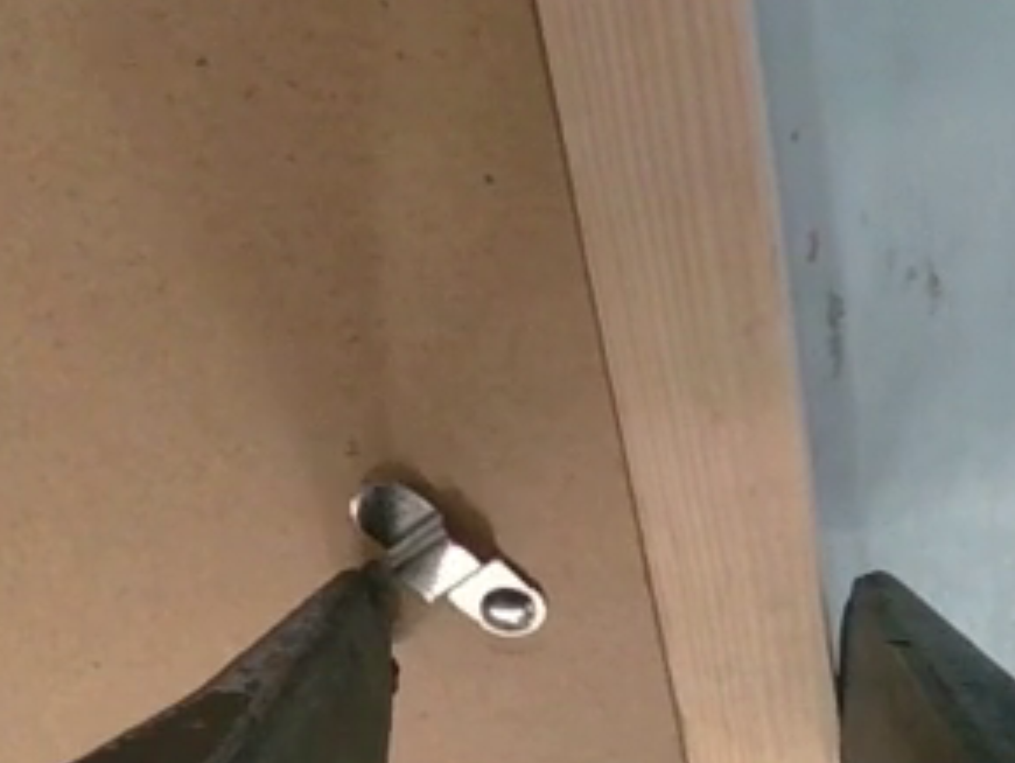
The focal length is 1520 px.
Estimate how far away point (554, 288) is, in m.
0.141
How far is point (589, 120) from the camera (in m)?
0.129
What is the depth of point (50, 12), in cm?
13.1
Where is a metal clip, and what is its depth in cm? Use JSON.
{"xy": [453, 561], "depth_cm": 15.6}
